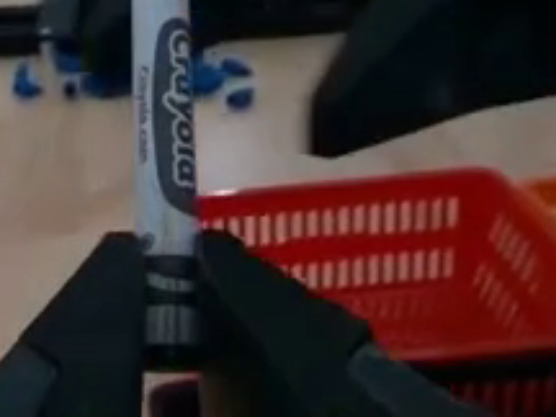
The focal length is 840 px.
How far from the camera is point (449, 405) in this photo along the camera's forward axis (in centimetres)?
6.8

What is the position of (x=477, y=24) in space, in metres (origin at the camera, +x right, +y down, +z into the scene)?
(0.034, -0.032, 0.151)

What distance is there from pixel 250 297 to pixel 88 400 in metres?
0.027

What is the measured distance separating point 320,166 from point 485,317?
154 mm

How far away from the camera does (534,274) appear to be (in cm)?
36.4

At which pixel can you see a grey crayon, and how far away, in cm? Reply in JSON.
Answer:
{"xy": [158, 47], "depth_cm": 12.0}

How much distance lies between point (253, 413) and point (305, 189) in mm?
299

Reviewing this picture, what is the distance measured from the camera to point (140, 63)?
12.0 centimetres

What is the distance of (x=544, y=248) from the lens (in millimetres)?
356

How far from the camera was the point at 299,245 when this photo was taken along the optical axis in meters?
0.389

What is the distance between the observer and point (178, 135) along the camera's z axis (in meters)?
0.115

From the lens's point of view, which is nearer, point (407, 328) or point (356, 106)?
point (356, 106)

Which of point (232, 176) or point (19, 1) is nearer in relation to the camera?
point (232, 176)

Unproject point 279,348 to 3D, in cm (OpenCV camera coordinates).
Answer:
(0.0, 1.2, 7.6)

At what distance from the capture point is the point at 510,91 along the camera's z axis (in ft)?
0.557

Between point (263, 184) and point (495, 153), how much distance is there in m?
0.142

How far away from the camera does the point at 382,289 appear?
40.3 centimetres

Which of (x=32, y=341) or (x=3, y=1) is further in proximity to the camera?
(x=3, y=1)
